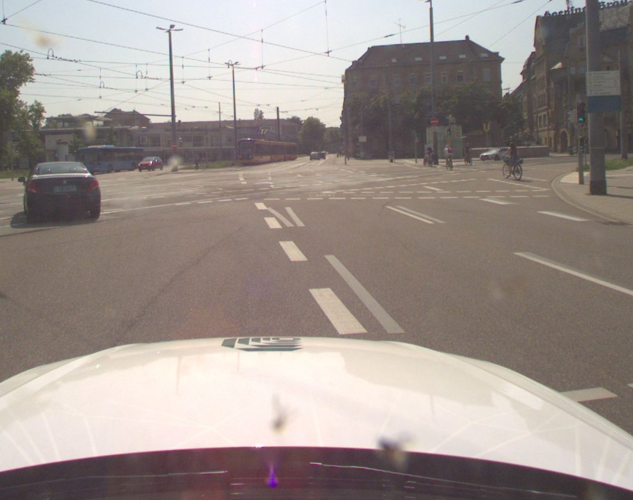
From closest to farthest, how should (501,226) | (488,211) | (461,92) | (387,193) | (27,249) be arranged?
1. (27,249)
2. (501,226)
3. (488,211)
4. (387,193)
5. (461,92)

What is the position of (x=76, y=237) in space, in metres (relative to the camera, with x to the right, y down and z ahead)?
(-4.48, -0.19, 8.60)

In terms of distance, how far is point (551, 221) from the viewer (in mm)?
11102

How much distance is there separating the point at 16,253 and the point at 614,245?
9623 mm

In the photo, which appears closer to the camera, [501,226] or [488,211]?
[501,226]

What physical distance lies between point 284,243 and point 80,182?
541 cm

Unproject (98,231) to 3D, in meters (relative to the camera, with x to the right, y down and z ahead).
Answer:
(-4.44, -0.34, 9.37)

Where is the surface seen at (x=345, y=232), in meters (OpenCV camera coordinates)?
(0.49, -0.36, 9.57)

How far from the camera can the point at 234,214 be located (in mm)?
11664

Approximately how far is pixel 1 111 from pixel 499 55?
75.1 meters

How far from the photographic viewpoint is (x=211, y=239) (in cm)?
862

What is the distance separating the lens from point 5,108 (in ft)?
179

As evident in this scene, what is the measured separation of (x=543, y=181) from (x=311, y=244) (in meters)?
16.5

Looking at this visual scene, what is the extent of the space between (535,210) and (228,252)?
8.62 metres

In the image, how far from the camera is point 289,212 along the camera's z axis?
12.0 meters

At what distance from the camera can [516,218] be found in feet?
37.6

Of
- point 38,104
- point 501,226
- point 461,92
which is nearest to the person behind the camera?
point 501,226

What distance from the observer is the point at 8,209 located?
538 inches

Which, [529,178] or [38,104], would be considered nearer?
[529,178]

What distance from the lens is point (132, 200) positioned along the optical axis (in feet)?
52.0

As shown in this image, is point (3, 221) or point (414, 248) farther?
point (3, 221)

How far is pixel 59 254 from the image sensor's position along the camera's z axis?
7341 mm

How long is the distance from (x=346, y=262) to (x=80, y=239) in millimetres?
4953
